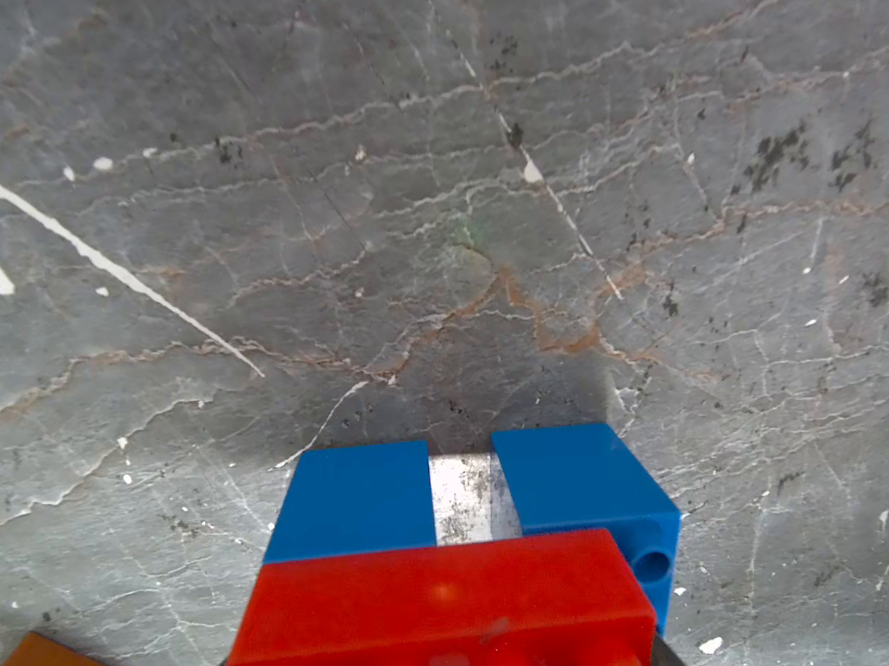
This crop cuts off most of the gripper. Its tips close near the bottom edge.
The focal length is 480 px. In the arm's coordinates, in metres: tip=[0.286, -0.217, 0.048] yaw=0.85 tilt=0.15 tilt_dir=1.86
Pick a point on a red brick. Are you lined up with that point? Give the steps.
Red brick: at (434, 598)
Where the gripper would land: (452, 660)
Gap right in the image ≈ -0.003 m
Gap up in the image ≈ 0.025 m
Image right, in the arm's axes = (cos(yaw), sin(yaw)) = (cos(0.85), sin(0.85)) = (0.660, 0.751)
Image up, in the arm's axes = (-sin(yaw), cos(yaw)) = (-0.751, 0.660)
Move = gap right × image right + gap up × image up = -0.003 × (0.660, 0.751) + 0.025 × (-0.751, 0.660) = (-0.021, 0.014) m
New position = tip + move = (0.286, -0.217) + (-0.021, 0.014) = (0.265, -0.203) m
Distance to move = √((-0.021)² + 0.014²) = 0.025 m
Lined up (within 0.02 m)? 0.025 ≥ 0.02, so no
